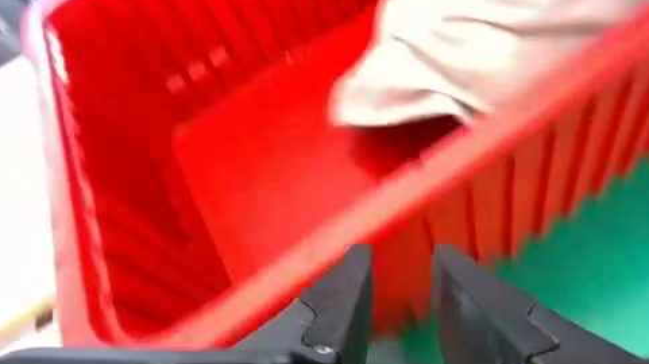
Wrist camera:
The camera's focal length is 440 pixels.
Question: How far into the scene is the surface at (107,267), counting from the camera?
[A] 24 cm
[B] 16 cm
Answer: A

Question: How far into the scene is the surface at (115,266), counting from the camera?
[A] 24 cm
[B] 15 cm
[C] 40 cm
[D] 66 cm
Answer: A

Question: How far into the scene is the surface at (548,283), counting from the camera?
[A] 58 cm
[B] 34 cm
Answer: B

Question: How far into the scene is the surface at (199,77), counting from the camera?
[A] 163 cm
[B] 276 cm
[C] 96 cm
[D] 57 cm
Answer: D

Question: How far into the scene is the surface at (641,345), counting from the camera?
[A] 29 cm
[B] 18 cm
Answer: A

